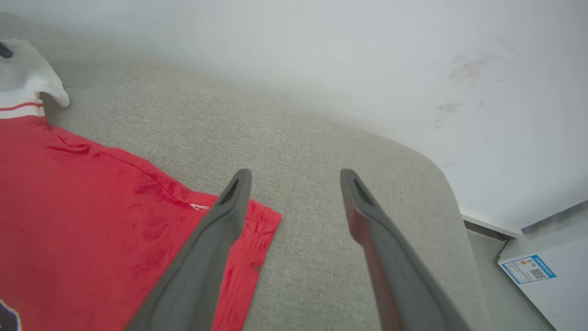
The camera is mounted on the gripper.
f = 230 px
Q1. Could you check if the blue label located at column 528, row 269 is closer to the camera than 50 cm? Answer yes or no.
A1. no

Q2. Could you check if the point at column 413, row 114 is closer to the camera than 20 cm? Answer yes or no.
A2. no

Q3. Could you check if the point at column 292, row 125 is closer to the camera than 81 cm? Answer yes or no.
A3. yes

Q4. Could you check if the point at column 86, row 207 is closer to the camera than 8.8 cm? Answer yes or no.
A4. no

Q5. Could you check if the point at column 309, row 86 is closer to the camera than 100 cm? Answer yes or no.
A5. yes

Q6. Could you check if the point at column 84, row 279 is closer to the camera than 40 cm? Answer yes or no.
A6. yes

